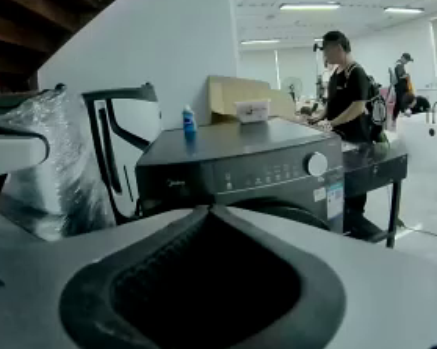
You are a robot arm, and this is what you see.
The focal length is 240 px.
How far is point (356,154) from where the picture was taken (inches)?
52.7in

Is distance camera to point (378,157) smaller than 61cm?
no

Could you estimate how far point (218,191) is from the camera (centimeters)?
64.2cm

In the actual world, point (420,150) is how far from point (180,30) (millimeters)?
3364mm

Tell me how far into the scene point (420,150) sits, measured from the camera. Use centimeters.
270.6cm

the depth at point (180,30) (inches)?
65.1in

